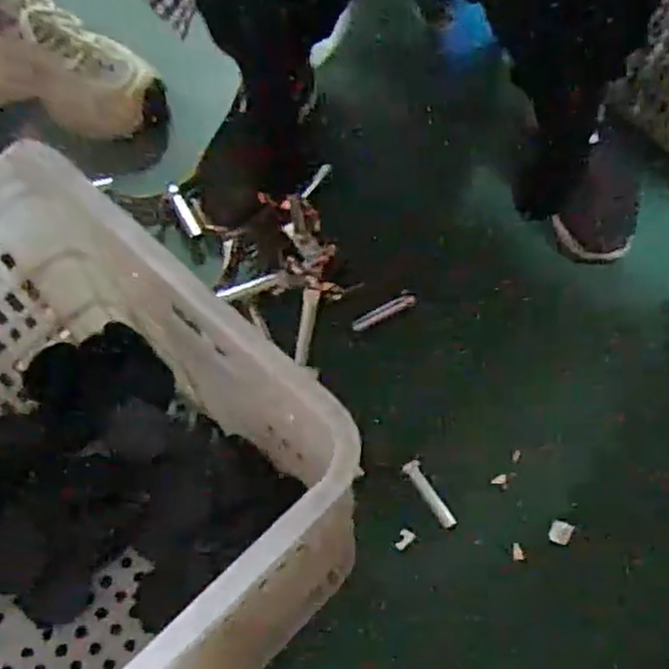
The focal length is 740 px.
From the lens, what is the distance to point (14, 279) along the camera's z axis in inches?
25.06

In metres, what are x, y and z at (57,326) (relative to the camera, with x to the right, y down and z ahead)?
(-0.262, -0.005, 0.719)

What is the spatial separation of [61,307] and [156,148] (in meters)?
0.326

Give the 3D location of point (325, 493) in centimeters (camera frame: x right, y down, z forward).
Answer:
(-0.5, 9.2, 41.7)

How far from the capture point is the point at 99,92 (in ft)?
3.059

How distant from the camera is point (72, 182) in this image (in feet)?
1.762

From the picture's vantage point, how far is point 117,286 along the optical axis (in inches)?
26.27

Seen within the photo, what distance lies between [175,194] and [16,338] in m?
0.286

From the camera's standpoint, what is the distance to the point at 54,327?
719mm

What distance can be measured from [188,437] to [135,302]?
0.141 meters

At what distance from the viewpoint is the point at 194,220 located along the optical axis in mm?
871

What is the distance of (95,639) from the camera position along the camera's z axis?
65.3cm

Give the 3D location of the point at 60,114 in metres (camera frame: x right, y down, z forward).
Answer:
(-0.362, -0.289, 1.034)

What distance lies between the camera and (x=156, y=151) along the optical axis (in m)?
0.951

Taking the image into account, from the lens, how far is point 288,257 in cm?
81.0

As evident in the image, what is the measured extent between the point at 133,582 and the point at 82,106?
23.45 inches
